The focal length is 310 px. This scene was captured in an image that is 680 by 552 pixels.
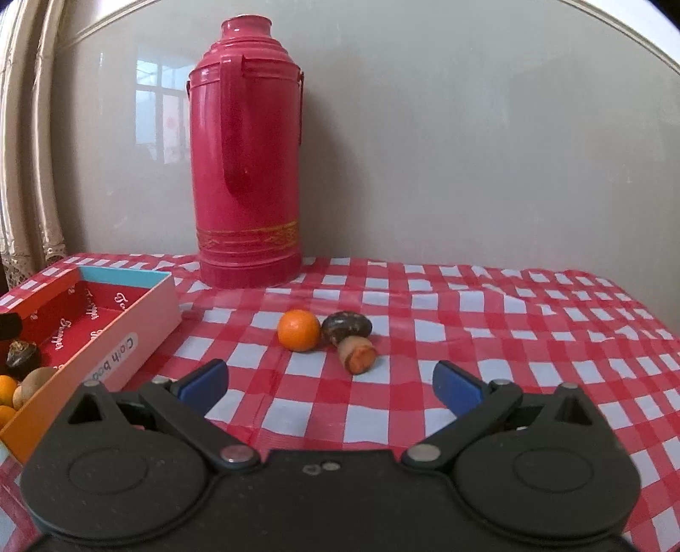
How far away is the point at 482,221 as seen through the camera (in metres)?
0.472

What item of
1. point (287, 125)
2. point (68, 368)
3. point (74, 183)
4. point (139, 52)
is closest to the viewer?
point (68, 368)

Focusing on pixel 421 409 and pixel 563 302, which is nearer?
pixel 421 409

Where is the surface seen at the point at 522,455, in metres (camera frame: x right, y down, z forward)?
(0.039, 0.035, 0.050)

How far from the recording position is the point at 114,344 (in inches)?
8.23

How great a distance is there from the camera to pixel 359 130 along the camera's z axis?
444 mm

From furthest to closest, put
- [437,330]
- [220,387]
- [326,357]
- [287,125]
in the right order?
[287,125]
[437,330]
[326,357]
[220,387]

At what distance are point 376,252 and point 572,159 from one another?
40.1cm

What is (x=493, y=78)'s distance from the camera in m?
0.373

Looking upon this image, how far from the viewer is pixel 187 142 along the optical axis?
48.0cm

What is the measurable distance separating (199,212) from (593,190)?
658 millimetres

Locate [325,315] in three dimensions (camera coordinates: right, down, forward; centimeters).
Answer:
(-0.7, 3.0, 34.5)

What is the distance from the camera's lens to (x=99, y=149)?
0.498 metres

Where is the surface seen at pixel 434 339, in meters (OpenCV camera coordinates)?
(0.102, 0.051, 0.301)

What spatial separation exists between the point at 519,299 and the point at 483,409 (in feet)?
1.086

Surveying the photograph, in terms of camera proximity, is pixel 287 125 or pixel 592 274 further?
pixel 592 274

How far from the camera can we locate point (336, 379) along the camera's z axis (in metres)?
0.254

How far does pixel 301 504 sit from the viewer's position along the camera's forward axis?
0.144 feet

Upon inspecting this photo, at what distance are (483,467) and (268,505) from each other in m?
0.040

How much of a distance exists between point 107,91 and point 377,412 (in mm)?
753

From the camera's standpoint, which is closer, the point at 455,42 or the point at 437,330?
the point at 437,330

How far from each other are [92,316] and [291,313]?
10.56 inches

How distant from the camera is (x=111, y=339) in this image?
0.678 feet
